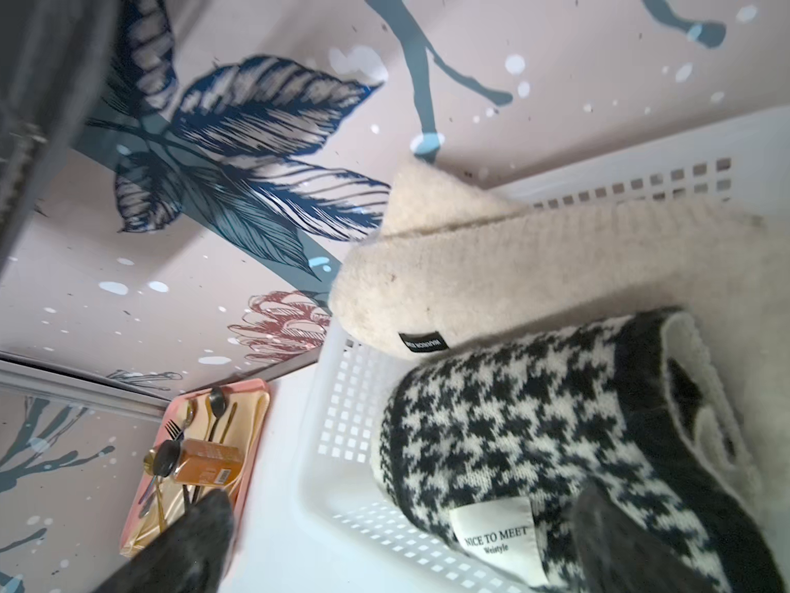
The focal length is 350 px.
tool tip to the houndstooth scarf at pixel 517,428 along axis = 8.2 centimetres
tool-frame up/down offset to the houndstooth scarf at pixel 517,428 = Down by 5.3 centimetres
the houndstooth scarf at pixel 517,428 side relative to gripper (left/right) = Right
